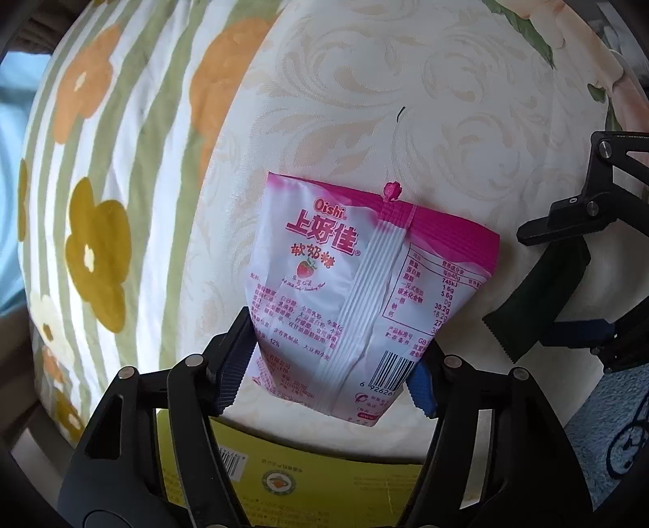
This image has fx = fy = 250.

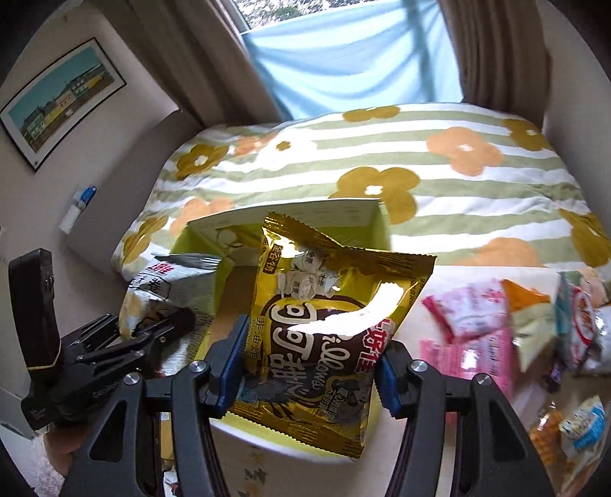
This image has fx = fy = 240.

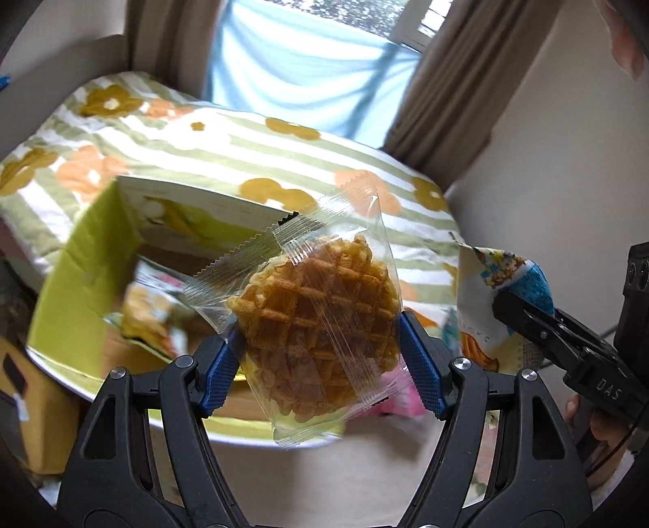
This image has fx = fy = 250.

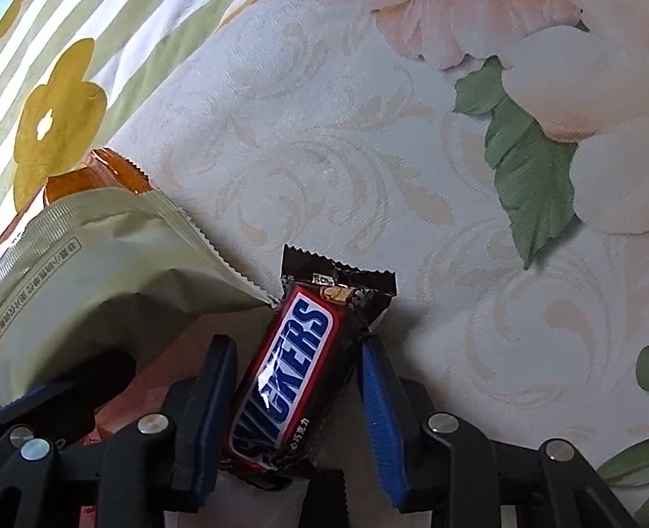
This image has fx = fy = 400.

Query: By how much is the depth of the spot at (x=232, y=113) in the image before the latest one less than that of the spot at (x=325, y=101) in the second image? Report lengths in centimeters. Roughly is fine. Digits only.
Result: 19
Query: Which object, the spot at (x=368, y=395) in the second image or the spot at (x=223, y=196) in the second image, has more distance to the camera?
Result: spot at (x=223, y=196) in the second image
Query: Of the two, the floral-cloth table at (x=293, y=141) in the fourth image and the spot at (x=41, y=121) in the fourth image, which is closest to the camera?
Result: floral-cloth table at (x=293, y=141) in the fourth image
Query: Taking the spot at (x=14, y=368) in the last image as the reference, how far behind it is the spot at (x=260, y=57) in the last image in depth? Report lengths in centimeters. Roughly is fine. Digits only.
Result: 7
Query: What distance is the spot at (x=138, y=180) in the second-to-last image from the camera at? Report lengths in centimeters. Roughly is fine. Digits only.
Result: 27
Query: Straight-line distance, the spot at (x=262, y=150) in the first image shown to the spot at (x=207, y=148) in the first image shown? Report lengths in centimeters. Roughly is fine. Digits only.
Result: 19
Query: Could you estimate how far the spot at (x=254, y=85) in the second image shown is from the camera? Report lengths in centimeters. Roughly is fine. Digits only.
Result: 108
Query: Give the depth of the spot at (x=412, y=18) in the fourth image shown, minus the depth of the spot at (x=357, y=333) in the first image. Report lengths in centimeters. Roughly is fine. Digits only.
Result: 4
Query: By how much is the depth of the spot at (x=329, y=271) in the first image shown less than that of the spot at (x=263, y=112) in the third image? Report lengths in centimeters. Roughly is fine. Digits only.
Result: 125
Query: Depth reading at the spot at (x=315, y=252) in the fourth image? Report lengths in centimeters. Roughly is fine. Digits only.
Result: 15
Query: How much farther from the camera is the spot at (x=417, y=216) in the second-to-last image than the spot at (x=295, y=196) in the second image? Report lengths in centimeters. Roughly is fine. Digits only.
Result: 28
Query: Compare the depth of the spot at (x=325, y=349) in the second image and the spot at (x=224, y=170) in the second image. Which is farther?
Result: spot at (x=224, y=170) in the second image
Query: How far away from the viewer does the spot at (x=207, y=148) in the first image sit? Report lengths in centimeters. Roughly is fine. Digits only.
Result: 25
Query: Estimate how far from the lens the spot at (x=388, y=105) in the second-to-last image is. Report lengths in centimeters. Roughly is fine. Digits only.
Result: 130
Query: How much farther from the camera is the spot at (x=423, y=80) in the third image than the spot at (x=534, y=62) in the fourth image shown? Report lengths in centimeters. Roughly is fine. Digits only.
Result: 87
